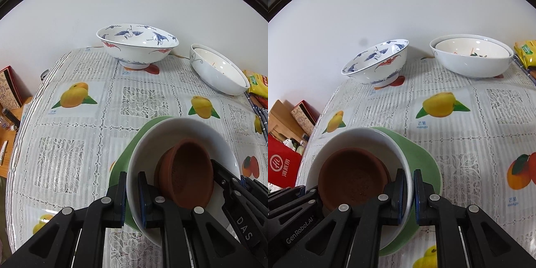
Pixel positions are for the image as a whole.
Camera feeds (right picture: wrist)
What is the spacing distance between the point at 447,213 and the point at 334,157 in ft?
0.374

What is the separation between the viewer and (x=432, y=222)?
61 mm

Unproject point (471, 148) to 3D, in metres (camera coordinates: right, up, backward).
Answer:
(0.091, -0.019, -0.148)

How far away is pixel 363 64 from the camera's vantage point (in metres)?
0.324

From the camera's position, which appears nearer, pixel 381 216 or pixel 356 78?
pixel 381 216

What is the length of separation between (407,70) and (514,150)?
304 millimetres

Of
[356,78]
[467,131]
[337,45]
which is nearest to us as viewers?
[467,131]

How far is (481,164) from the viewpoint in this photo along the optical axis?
13.2 cm

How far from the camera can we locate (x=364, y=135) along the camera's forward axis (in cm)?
13.1

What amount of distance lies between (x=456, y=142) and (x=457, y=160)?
0.025 metres

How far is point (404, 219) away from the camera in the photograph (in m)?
0.072

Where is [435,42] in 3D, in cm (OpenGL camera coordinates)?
(8.0, 23.1, -25.0)

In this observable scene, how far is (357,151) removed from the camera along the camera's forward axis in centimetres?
11.9

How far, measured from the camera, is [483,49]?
23.1 cm

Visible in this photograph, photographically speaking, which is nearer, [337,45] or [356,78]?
[356,78]

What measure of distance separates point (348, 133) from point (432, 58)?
1.054 feet

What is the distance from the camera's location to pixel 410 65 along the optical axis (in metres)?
0.330

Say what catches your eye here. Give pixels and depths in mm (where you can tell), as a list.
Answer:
- fruit-print cloth (468, 132): 163 mm
- green plate (420, 159)
